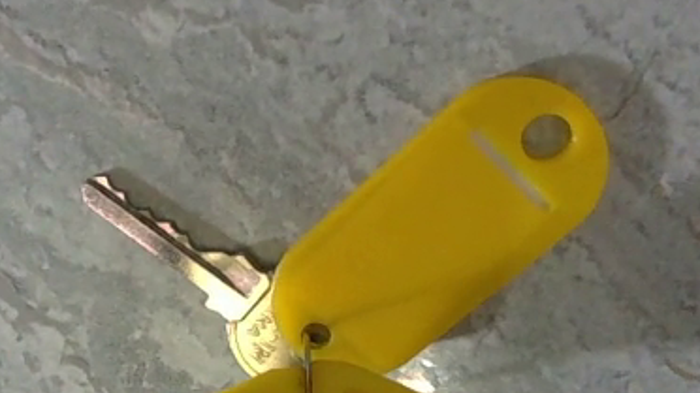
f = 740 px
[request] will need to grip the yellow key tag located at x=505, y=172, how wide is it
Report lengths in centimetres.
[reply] 2.2 centimetres.
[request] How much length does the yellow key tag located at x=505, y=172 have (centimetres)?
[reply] 4.9 centimetres.
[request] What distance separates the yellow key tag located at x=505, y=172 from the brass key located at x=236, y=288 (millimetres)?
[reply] 39 millimetres.
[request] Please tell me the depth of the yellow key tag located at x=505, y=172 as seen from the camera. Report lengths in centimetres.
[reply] 8.9 centimetres.
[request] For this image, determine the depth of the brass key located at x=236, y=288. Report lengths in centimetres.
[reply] 10.0 centimetres.
